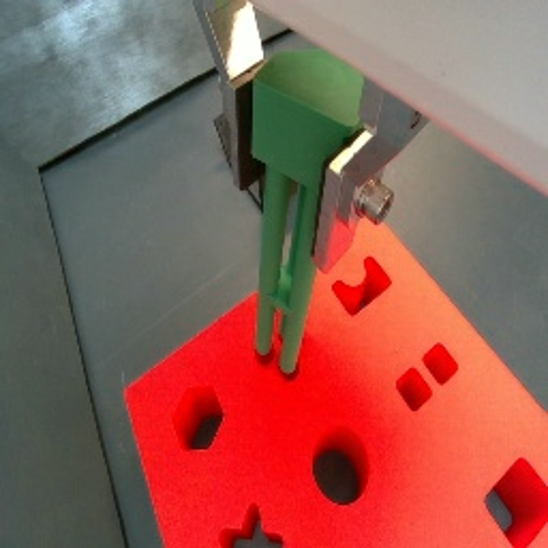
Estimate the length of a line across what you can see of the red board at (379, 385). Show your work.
Real span ≈ 26.3 cm
Opposite edges: (133, 385), (519, 385)
Span in the image = 519 − 133 = 386 px
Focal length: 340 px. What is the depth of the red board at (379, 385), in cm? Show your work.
Distance = focal length × real span / span in the image = 340 × 26.3 / 386 = 23.2 cm
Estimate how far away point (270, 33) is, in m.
0.52
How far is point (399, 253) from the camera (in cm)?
27.1
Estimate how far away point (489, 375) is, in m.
0.22
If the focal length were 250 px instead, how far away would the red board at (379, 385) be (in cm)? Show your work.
Distance = focal length × real span / span in the image = 250 × 26.3 / 386 = 17.0 cm
